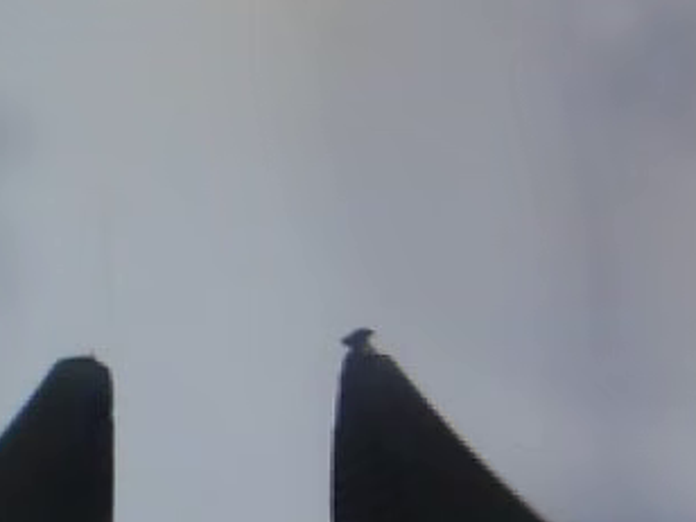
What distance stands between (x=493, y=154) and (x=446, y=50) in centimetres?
4.5

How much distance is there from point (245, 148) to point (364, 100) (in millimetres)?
51

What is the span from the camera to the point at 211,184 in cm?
42.6

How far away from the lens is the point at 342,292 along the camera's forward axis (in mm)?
430

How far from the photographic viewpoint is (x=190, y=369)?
0.419 meters

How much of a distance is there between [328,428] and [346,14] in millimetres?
161

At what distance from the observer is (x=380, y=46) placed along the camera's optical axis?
17.37 inches

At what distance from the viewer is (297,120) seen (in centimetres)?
43.3

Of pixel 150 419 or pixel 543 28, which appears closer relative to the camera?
pixel 150 419

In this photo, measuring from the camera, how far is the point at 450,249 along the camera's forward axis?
1.435 ft

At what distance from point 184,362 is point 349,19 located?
15.0 centimetres

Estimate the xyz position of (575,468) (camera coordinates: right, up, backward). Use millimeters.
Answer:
(82, -75, -437)

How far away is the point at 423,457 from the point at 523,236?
1.148 feet

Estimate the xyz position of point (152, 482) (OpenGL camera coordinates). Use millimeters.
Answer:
(-72, -81, -413)

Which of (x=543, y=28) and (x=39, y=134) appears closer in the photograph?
(x=39, y=134)

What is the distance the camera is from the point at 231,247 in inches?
16.74

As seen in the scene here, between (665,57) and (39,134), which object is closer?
(39,134)

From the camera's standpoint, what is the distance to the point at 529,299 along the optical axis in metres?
0.440

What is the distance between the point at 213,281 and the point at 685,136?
0.193 metres

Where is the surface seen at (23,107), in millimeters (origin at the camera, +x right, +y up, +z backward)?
(-126, 59, -418)

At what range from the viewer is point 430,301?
0.435m
